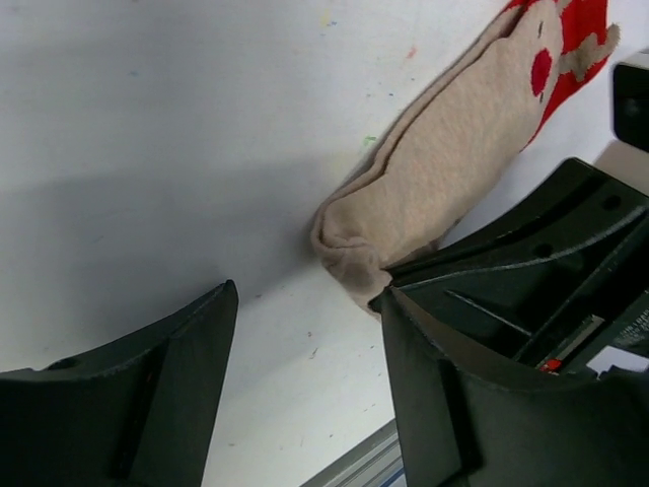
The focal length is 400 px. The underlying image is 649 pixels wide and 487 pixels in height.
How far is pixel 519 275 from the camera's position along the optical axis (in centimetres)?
18.2

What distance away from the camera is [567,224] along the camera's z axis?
6.84 inches

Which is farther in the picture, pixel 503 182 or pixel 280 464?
pixel 503 182

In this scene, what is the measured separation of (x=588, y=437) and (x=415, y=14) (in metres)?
0.159

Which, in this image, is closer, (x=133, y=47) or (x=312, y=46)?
(x=133, y=47)

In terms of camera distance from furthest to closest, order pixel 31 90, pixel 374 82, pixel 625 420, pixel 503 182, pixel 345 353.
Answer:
1. pixel 503 182
2. pixel 345 353
3. pixel 374 82
4. pixel 31 90
5. pixel 625 420

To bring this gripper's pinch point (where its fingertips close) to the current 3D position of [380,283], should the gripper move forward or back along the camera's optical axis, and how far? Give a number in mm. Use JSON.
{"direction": "forward", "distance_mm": 30}

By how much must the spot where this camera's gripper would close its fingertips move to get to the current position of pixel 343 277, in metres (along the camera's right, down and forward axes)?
(0.014, -0.004, 0.019)

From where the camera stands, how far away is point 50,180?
0.101 m

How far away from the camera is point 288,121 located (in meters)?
0.138

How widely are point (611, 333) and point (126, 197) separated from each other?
0.670 ft

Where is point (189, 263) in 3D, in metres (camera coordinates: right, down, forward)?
(-0.046, 0.006, 0.136)

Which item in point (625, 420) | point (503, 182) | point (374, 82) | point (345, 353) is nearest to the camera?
point (625, 420)

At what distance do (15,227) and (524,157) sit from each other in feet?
0.886

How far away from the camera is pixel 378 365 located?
25.0 centimetres

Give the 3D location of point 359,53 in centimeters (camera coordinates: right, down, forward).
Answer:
(1.3, -7.1, 14.5)

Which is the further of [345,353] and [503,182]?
[503,182]

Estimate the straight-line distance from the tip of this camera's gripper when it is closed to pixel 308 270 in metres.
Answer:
0.026

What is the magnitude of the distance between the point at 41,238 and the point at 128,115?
0.133ft

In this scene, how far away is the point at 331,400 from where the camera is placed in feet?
0.758

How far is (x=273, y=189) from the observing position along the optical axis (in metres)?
0.146

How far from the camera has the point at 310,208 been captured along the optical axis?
16.1 cm

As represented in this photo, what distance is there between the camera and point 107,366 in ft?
0.235

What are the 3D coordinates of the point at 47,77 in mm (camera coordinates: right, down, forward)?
(-65, -40, 93)

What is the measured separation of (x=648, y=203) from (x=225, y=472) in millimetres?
225

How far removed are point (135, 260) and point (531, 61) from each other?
0.682 feet

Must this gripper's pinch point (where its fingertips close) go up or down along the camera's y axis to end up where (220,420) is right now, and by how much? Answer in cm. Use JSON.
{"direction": "down", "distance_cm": 6.1}
